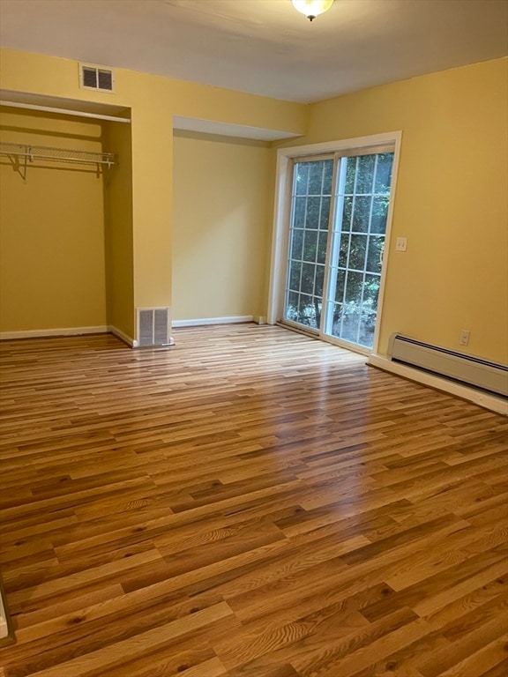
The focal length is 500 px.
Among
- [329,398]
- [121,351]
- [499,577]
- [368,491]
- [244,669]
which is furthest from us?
[121,351]

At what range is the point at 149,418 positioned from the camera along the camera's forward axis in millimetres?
3523

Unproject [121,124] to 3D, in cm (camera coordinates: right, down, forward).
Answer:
(-135, -218, 510)

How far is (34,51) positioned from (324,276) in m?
3.57

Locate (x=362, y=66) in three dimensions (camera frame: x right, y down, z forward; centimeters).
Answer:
(91, -228, 418)

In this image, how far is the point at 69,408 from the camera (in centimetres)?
363

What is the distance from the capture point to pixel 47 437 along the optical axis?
3.15 meters

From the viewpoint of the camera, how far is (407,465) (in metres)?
3.00

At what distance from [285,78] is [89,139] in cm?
223

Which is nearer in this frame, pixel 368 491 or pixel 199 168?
pixel 368 491

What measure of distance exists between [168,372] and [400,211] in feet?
8.68

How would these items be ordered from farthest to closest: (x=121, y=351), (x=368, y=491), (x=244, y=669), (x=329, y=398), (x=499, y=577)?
(x=121, y=351), (x=329, y=398), (x=368, y=491), (x=499, y=577), (x=244, y=669)

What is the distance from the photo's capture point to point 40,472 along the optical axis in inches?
107

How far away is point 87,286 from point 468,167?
13.4 feet

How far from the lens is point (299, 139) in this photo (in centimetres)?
595

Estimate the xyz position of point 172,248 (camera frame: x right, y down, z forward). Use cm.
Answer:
(-96, -107, 589)

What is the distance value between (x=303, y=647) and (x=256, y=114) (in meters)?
5.06

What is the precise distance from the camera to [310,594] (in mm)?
1944

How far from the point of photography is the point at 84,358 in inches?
192

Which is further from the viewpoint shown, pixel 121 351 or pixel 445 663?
pixel 121 351

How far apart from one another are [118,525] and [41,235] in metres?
3.98

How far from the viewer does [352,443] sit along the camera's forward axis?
3260 mm

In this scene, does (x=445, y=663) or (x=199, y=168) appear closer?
(x=445, y=663)
